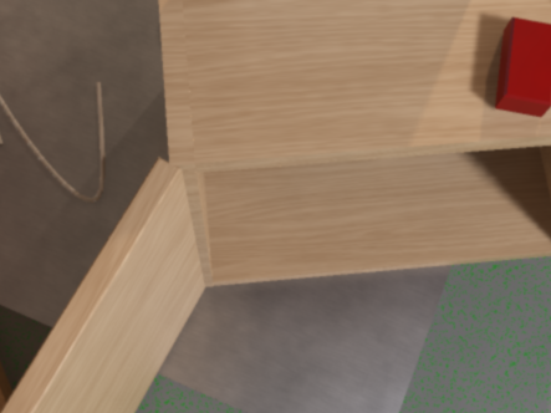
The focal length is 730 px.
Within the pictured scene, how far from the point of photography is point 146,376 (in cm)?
58.0

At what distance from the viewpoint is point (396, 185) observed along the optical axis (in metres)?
0.679

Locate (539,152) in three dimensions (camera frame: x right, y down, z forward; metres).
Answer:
(0.249, -0.051, 0.698)

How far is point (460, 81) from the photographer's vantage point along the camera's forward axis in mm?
412

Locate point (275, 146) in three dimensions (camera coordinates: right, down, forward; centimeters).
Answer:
(0.0, -3.2, 39.4)

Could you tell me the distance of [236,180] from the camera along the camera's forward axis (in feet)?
2.211

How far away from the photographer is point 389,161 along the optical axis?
688mm

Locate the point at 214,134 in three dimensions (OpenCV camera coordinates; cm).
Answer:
(-3.3, -3.8, 39.4)

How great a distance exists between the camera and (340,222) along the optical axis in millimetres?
665

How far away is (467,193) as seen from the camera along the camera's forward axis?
0.680 metres

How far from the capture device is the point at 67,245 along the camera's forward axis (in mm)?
660

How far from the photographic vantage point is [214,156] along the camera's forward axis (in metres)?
0.390
